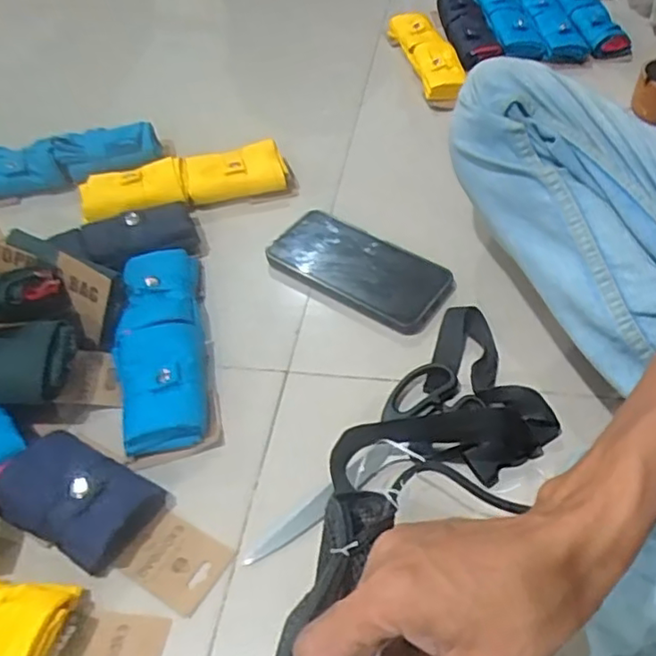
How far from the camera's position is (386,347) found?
1.690 feet

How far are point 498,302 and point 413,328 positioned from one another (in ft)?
0.269

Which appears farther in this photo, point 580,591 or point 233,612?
point 233,612

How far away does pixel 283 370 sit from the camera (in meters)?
0.512

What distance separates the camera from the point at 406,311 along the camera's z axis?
20.60 inches

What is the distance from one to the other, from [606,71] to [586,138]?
472mm

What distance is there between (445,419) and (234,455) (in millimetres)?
164

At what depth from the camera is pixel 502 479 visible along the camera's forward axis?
0.431 metres

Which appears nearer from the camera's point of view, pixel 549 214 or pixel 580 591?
pixel 580 591

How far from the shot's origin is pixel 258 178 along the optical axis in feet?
2.087

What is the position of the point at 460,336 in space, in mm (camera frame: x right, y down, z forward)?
(118, 6, 506)

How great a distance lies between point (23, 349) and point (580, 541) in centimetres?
41.2

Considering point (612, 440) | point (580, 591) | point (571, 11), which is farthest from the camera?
point (571, 11)

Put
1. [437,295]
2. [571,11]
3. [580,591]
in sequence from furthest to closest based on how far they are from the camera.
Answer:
[571,11] → [437,295] → [580,591]

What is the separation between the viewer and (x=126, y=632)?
1.327ft

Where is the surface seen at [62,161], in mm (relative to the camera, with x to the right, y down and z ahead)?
(-261, -173, 670)

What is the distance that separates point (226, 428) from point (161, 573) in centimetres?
10.7

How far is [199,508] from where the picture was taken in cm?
44.8

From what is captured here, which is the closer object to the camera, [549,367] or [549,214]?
[549,214]

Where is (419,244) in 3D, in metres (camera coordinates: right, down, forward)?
(0.094, -0.082, 0.578)

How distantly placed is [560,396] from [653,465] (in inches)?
8.71

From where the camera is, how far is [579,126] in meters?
0.436

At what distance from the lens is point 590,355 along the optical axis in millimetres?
410
